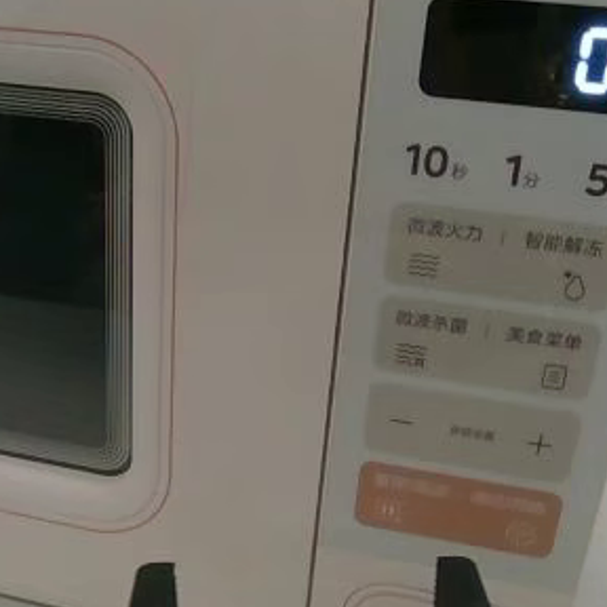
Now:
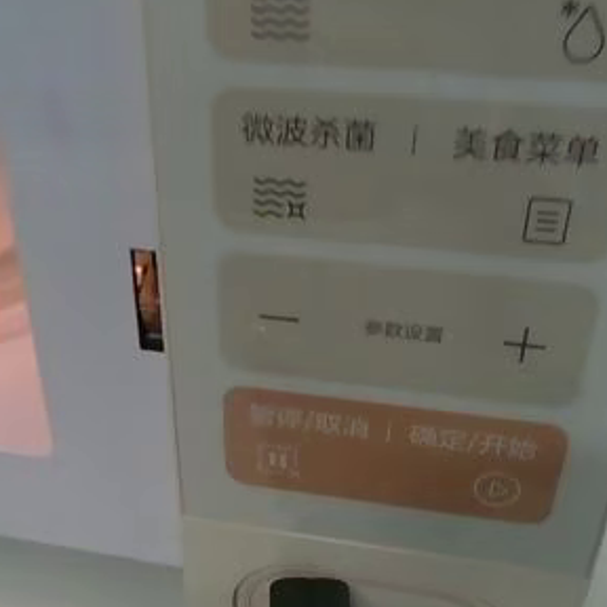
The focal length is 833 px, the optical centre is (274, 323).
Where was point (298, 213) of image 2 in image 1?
[420, 363]
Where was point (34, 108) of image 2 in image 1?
[279, 297]
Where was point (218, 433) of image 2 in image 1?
[353, 491]
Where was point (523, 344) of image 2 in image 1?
[539, 444]
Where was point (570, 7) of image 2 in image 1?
[568, 274]
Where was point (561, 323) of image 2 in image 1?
[560, 433]
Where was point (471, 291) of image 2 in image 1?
[511, 412]
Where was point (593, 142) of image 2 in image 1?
[578, 338]
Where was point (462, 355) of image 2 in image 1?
[504, 448]
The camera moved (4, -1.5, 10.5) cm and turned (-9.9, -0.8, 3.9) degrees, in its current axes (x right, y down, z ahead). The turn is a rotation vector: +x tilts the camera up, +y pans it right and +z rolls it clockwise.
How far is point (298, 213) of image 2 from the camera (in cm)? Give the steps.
In image 1: (420, 363)
Lens distortion: small
Without the rotation = (420, 363) rotated by (9.9, 0.8, -3.9) degrees = (431, 208)
Shift in x = 431 - 298 = 133 px
Pixels from centre = 431 - 274 = 157 px
Depth = (focal length * move right - pixels from centre * move ahead) / shift = (833 * 4 - 157 * 10.5) / 133 = (3332 - 1648.5) / 133 = 1683.5 / 133 = 12.7 cm
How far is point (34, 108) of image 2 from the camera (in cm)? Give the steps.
In image 1: (279, 297)
Lens distortion: small
Without the rotation = (279, 297) rotated by (9.9, 0.8, -3.9) degrees = (284, 150)
Shift in x = 284 - 34 = 250 px
Pixels from centre = 284 - 274 = 10 px
Depth = (focal length * move right - pixels from centre * move ahead) / shift = (833 * 4 - 10 * 10.5) / 250 = (3332 - 105) / 250 = 3227 / 250 = 12.9 cm
